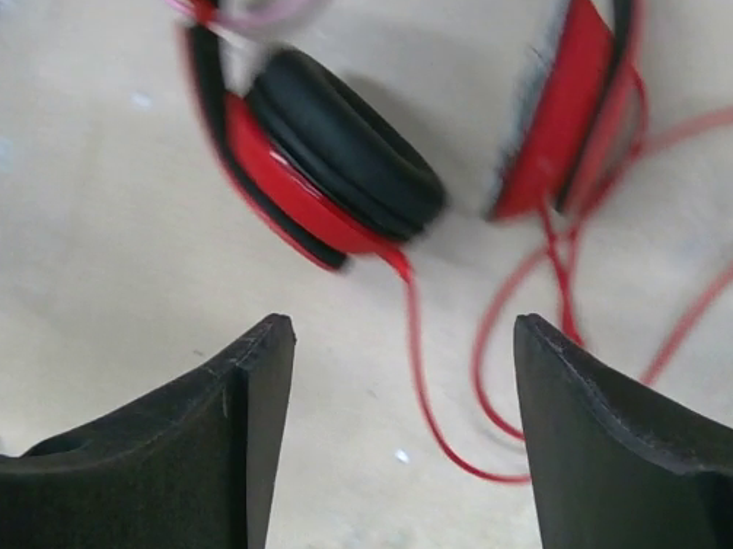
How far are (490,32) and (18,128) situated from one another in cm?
23.6

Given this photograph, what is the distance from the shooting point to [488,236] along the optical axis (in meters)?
0.281

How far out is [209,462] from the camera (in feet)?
0.290

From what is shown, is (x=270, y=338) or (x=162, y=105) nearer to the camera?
(x=270, y=338)

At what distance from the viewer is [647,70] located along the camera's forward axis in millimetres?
253

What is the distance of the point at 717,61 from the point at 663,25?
27 mm

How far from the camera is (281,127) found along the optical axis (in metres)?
0.211

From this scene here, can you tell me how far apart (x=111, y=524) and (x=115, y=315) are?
0.291 m

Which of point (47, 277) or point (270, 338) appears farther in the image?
point (47, 277)

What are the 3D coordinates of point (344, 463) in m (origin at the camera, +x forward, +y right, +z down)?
(0.319, -0.010, 0.094)

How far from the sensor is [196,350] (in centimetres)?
32.6

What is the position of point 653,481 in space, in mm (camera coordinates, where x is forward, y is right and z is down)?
(64, 30, 21)

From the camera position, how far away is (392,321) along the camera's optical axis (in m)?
0.299

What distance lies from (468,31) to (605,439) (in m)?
0.226

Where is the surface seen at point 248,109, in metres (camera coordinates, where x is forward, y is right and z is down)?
(0.220, -0.040, -0.057)

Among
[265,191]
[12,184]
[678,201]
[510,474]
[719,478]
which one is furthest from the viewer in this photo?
[12,184]

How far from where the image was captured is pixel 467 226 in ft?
0.928

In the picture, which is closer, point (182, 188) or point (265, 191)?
point (265, 191)

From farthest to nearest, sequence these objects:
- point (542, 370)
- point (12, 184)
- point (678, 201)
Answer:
point (12, 184), point (678, 201), point (542, 370)

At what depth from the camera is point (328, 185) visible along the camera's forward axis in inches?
8.37

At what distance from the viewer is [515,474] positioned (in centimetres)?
30.0

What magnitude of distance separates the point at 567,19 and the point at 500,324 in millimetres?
141

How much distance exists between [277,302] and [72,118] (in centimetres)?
13.5
